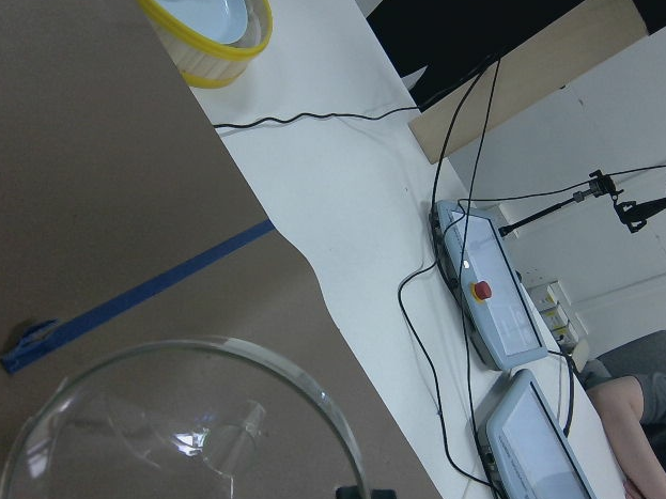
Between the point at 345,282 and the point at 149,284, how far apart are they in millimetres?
346

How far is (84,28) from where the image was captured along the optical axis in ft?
1.157

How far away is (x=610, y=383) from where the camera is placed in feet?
3.823

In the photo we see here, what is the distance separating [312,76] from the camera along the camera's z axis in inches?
30.32

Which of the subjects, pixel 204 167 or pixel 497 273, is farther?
pixel 497 273

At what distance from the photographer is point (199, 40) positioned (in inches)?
19.86

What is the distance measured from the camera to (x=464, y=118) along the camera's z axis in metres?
0.909

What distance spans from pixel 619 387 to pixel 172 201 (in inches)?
45.88

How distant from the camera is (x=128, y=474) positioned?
0.792 feet

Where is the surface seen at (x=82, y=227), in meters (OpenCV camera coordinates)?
(-0.148, -0.013, 0.293)

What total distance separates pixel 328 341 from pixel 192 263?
130 mm

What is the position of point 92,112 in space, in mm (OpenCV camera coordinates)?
(-160, -91, 329)

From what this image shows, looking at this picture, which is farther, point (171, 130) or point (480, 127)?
point (480, 127)

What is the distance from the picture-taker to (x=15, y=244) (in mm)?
263

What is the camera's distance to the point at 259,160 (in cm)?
60.1

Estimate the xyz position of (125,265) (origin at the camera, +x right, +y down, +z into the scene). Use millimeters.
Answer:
(-127, 10, 303)

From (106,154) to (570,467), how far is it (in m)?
0.830

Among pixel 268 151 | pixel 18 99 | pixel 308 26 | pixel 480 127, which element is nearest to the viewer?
pixel 18 99

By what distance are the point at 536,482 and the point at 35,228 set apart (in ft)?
2.357

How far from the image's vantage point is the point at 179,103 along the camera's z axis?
1.279 feet

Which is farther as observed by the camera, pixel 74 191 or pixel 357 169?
pixel 357 169

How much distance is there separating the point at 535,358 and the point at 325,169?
0.505 metres

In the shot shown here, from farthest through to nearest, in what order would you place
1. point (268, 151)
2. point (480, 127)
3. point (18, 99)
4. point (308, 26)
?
point (480, 127) > point (308, 26) > point (268, 151) > point (18, 99)
